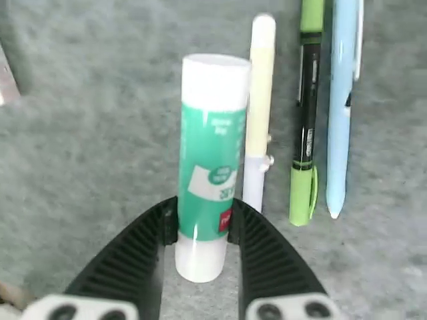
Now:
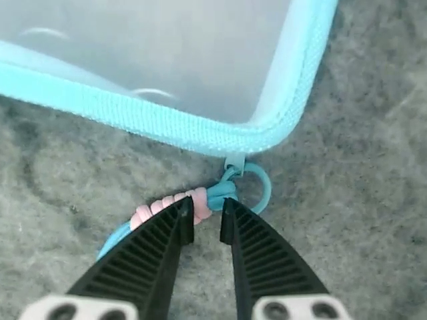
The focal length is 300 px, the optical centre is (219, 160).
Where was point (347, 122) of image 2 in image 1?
out of view
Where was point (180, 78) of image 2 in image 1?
out of view
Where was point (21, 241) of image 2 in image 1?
out of view
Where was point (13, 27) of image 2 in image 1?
out of view
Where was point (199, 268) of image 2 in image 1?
out of view
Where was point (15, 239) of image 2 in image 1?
out of view
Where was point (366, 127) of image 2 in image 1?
out of view
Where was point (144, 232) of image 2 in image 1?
on the gripper
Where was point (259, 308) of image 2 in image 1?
on the gripper
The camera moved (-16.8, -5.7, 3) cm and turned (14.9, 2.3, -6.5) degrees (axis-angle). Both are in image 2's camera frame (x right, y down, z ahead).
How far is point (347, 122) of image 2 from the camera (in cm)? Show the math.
Match in image 1: out of view, so can't triangulate
Depth by eye ~ 13.1 cm
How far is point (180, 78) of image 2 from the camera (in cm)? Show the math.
Match in image 1: out of view, so can't triangulate
Depth by eye ~ 12.8 cm
